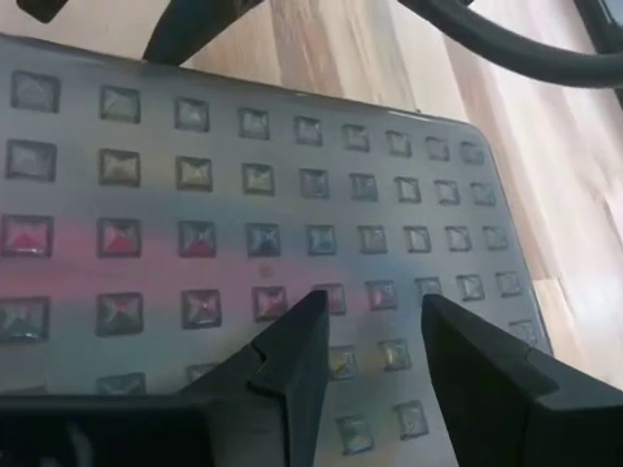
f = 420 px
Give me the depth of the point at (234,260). The depth is 3.9 in.
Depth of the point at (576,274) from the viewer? That's 9.2 in.
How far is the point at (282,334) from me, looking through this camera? It's 3.1 in away.
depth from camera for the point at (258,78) Estimated at 7.3 in.
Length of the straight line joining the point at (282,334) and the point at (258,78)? It comes to 5.4 in.
